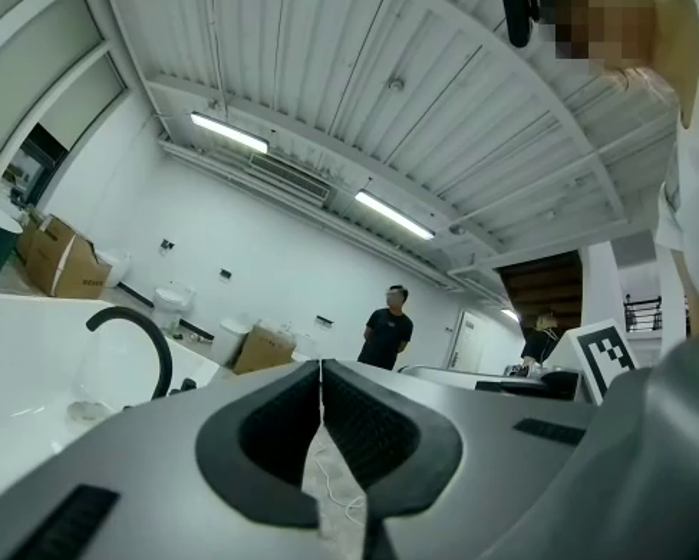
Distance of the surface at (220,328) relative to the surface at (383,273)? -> 9.6 feet
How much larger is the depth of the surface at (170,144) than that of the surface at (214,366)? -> 5.0 feet
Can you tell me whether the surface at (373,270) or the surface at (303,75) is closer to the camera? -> The surface at (303,75)
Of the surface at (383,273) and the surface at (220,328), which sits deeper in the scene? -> The surface at (383,273)
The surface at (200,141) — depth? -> 9.0 feet
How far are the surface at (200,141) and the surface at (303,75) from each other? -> 8.4 feet
